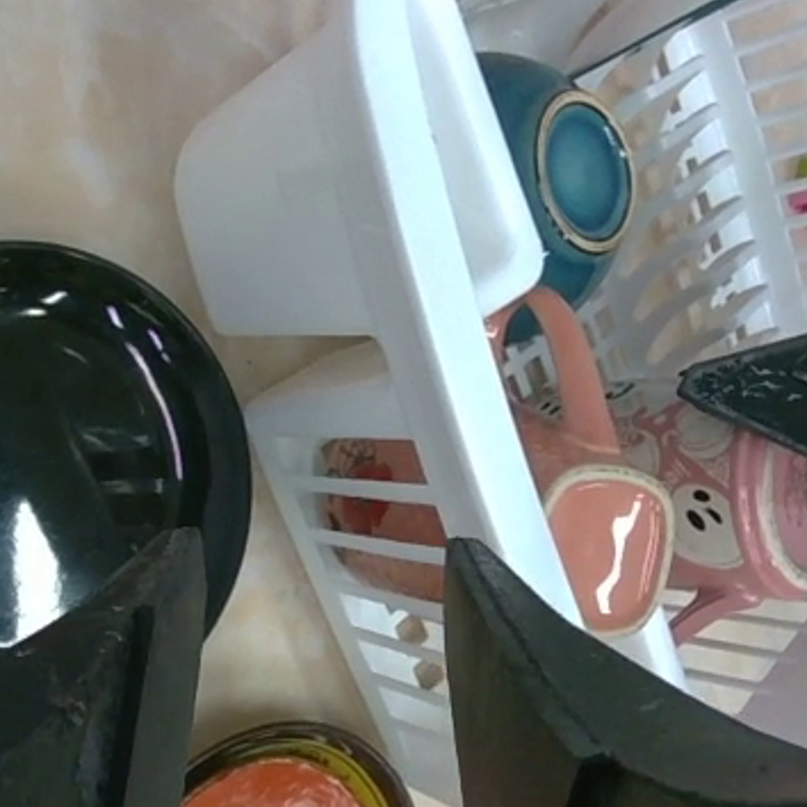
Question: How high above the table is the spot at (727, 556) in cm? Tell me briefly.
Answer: Its height is 11.8 cm.

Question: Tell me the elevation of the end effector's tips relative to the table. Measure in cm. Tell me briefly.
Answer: The drop is 18.5 cm.

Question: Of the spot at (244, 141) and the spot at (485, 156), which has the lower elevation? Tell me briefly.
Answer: The spot at (244, 141) is lower.

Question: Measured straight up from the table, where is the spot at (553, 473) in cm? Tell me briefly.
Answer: It's 13.0 cm up.

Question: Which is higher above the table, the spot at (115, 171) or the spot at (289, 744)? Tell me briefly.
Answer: The spot at (289, 744) is higher.

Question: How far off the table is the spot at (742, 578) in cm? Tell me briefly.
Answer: Its height is 11.9 cm.

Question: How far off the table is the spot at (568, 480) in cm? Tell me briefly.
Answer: It's 13.5 cm up.

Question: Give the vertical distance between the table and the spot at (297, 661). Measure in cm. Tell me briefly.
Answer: Its height is 0.0 cm.

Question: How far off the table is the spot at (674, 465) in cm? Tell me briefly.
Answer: Its height is 10.7 cm.

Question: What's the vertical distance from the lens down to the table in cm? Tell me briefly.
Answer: It's 30.4 cm up.

